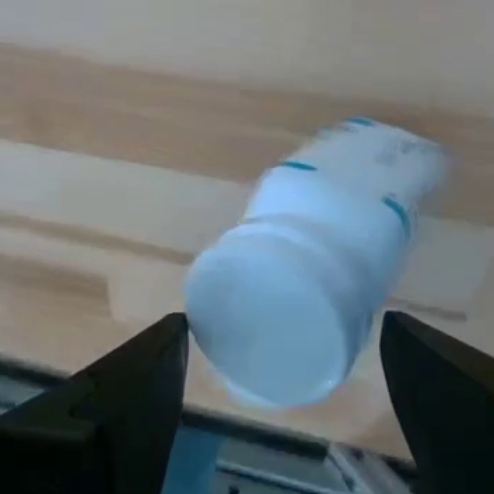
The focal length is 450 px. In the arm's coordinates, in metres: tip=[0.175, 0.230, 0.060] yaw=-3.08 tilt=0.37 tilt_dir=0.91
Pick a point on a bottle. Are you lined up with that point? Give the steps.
Bottle: at (290, 280)
Where the gripper would land: (286, 331)
Error right in the picture: about 0.002 m
Error up in the picture: about 0.025 m
Picture right, in the arm's axes = (cos(yaw), sin(yaw)) = (cos(-3.08), sin(-3.08)) = (-0.998, -0.062)
Picture up, in the arm's axes = (-sin(yaw), cos(yaw)) = (0.062, -0.998)
Move = error right * picture right + error up * picture up = 0.002 * (-0.998, -0.062) + 0.025 * (0.062, -0.998) = (0.000, -0.025) m
Goal = tip + move = (0.175, 0.230) + (0.000, -0.025) = (0.175, 0.205) m
Distance to move = sqrt(0.000^2 + (-0.025)^2) = 0.025 m
Lined up (within 0.02 m)? 0.025 >= 0.02, so no
